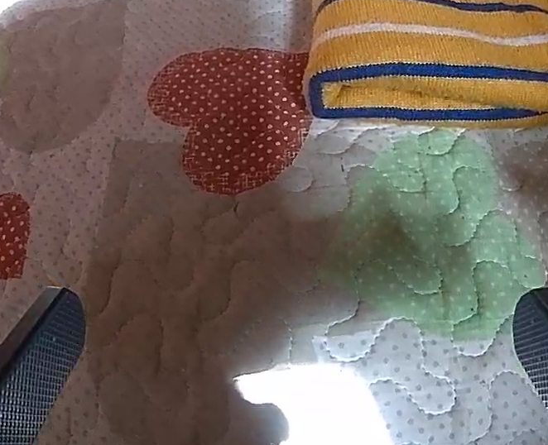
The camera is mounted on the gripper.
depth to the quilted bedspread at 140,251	206mm
